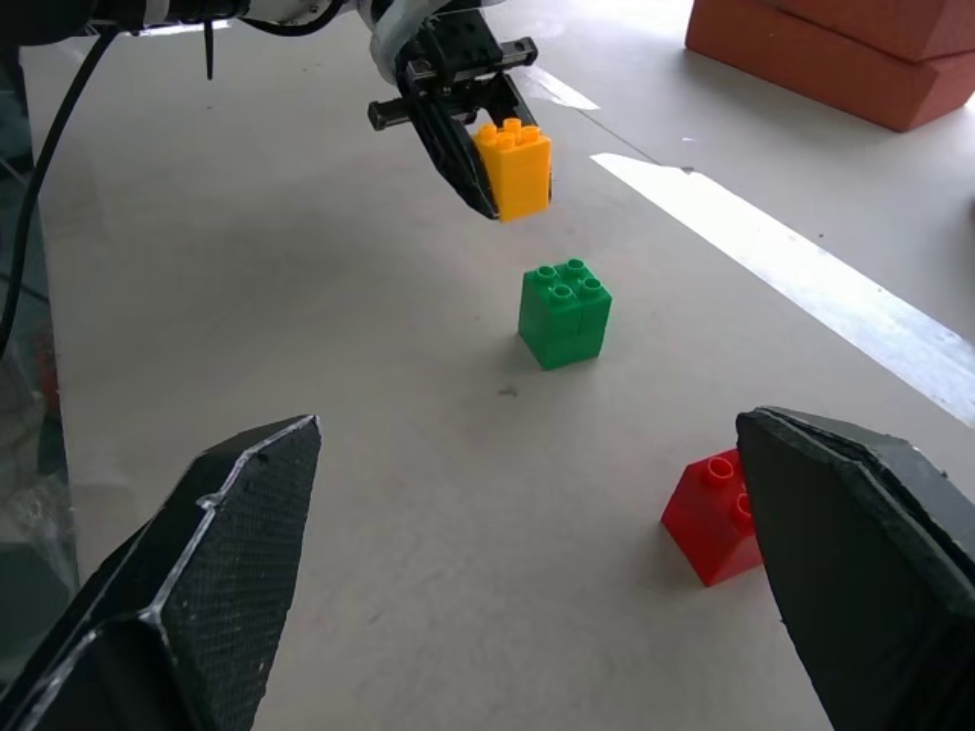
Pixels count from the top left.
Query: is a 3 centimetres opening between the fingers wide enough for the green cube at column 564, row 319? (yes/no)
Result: No
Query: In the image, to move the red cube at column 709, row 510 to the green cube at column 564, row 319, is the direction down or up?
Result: Up
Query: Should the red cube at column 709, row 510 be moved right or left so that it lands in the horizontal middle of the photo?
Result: Left
